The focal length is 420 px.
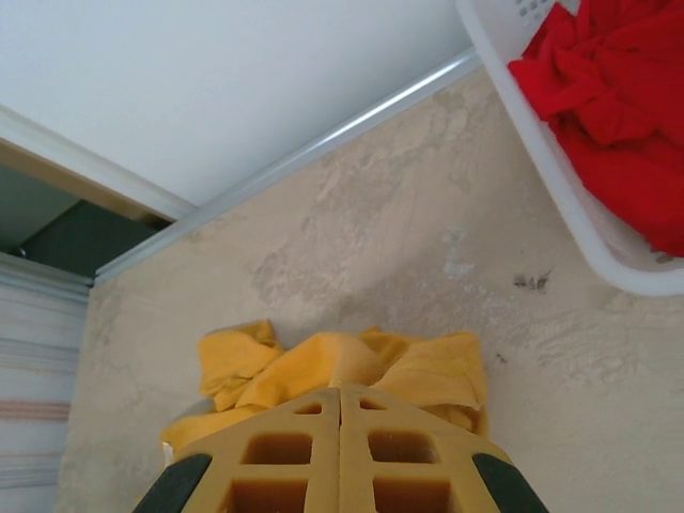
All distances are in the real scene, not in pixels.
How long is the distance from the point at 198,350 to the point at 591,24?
0.594 meters

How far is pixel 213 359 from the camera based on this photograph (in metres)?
0.544

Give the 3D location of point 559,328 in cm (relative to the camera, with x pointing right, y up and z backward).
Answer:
(18.6, -6.3, -35.3)

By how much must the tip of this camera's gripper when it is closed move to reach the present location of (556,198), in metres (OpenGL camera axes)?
(0.147, 0.072, -0.192)

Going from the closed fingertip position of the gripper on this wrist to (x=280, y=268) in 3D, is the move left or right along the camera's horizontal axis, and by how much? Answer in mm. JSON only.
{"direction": "left", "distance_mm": 80}

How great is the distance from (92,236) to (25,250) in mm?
1094

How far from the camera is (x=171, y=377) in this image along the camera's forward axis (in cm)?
61.6

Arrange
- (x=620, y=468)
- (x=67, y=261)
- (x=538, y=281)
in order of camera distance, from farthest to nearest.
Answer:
(x=67, y=261) > (x=538, y=281) > (x=620, y=468)

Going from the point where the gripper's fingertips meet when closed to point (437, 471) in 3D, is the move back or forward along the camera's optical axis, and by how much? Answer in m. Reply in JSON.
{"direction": "back", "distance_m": 0.034}

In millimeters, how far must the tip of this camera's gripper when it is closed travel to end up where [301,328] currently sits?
422

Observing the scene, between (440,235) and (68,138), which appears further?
(68,138)

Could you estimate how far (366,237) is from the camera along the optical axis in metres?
0.502

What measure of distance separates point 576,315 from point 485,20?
0.910 ft

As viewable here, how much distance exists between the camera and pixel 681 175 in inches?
11.72

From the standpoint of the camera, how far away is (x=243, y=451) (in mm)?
65

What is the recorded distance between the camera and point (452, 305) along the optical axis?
41.3 centimetres

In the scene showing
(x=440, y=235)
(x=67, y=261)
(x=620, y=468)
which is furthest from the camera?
(x=67, y=261)

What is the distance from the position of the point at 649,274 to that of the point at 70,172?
79.7 cm

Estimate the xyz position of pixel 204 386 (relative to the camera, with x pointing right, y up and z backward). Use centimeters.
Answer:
(-17.3, -17.0, -53.9)

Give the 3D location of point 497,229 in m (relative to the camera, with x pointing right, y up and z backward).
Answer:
(0.155, 0.024, -0.413)

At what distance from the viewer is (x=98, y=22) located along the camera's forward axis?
490 mm

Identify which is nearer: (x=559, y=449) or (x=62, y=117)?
(x=559, y=449)

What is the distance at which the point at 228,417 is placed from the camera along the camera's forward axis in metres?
0.470

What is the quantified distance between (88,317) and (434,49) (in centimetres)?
78.5

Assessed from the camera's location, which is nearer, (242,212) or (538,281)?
(538,281)

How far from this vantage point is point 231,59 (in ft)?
1.811

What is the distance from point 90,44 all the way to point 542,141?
1.736 feet
